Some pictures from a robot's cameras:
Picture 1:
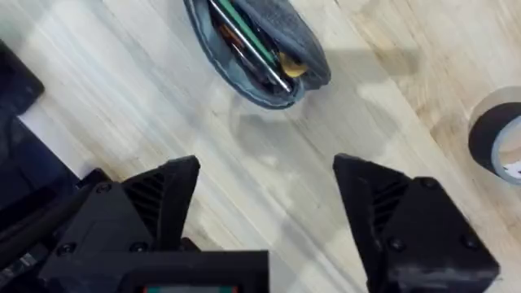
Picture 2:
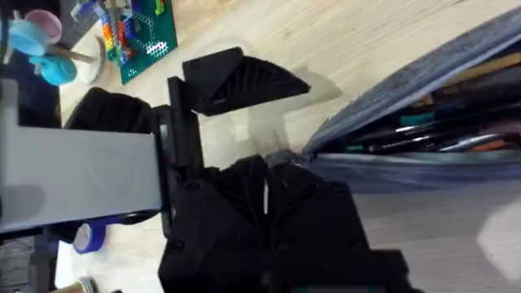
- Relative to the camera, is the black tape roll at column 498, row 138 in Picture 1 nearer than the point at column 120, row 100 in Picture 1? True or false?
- true
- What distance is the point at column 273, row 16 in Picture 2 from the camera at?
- 35.4 cm
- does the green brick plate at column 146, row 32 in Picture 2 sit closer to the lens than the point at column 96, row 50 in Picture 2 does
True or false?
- true
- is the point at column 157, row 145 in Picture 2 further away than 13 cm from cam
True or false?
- true
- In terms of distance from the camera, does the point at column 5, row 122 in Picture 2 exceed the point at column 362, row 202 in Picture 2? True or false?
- false
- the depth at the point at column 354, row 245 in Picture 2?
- 10.8 cm
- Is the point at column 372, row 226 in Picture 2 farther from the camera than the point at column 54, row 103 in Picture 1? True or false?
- false
